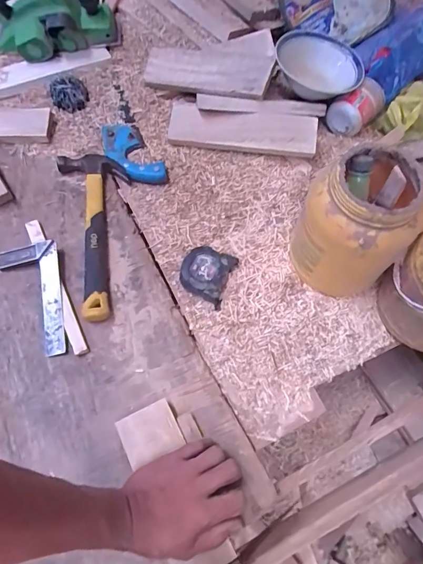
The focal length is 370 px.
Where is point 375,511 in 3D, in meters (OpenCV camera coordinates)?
(0.366, 0.511, 0.834)

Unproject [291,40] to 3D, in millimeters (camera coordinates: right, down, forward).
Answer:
(156, -473, 732)

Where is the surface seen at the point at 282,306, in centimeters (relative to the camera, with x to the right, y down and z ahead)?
(11.7, 4.1, 62.0)

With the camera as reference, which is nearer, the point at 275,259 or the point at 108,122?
the point at 275,259

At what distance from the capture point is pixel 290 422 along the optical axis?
1.834ft

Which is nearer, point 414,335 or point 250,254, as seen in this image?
point 414,335

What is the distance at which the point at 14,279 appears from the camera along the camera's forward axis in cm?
60.1

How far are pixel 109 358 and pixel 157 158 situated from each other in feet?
1.311

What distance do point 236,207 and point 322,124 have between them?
0.263 metres

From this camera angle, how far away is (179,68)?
2.334 ft

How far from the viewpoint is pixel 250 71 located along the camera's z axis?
2.204 feet

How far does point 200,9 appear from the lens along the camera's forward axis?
0.813 meters

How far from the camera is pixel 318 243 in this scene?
1.765 ft

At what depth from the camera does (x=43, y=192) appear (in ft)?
2.199

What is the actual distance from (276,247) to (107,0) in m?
0.729

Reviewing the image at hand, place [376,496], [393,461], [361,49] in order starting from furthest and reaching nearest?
1. [361,49]
2. [393,461]
3. [376,496]

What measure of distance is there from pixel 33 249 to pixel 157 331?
240 millimetres

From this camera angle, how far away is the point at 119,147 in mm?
729

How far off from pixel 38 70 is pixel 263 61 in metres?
0.457

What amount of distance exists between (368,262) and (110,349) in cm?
38.9

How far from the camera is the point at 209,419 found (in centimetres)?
52.3

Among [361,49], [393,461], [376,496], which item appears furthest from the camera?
[361,49]

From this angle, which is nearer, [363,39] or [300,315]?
[300,315]
